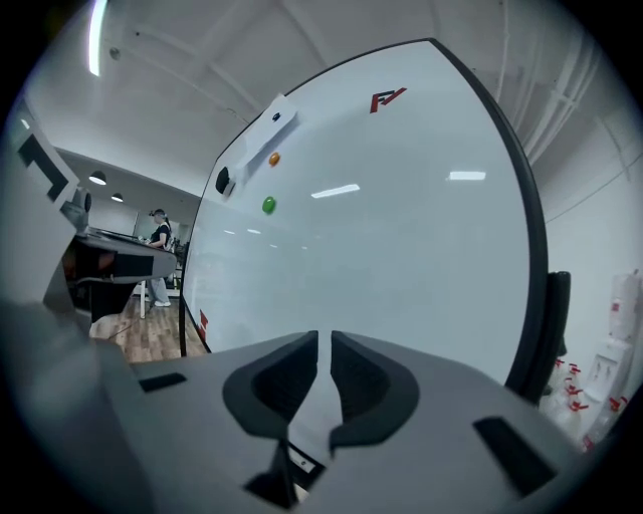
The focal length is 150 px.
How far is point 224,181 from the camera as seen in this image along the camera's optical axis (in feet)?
1.28

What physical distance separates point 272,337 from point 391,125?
0.34 m

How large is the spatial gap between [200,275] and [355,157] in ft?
2.05

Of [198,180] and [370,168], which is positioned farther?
[198,180]

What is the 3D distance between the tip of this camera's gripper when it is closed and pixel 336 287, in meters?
0.06

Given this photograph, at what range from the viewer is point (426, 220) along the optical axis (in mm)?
120

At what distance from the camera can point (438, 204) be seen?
11.5 centimetres

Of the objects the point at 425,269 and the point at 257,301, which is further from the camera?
the point at 257,301

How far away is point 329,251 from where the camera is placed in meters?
0.17

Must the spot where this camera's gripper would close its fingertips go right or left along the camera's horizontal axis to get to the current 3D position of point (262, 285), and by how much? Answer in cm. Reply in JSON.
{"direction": "left", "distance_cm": 9.2}

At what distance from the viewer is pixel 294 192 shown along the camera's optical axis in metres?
0.23

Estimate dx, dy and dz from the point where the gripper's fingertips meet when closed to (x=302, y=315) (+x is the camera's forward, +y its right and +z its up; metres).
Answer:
(0.072, -0.019, -0.019)

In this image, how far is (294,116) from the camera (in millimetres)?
296

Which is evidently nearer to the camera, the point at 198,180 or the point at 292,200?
the point at 292,200

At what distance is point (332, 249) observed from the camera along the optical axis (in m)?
0.17

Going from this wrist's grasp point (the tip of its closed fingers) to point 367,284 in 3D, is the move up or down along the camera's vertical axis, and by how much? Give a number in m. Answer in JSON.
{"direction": "up", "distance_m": 0.026}

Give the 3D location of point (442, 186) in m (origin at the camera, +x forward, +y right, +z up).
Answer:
(0.114, 0.111, 0.066)

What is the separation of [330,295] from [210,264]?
447mm

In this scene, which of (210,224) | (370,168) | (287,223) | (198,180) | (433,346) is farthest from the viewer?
(198,180)

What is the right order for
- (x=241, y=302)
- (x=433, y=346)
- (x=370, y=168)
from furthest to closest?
(x=241, y=302)
(x=370, y=168)
(x=433, y=346)

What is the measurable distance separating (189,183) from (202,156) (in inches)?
28.52

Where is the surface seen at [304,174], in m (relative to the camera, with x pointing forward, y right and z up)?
(0.223, -0.030, 0.131)

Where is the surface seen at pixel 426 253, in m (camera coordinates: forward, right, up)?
(0.116, 0.088, 0.003)

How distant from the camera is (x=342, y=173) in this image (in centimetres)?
18.2

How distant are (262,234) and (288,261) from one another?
91mm

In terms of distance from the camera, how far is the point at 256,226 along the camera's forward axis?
0.28 m

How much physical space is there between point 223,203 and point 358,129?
0.47 metres
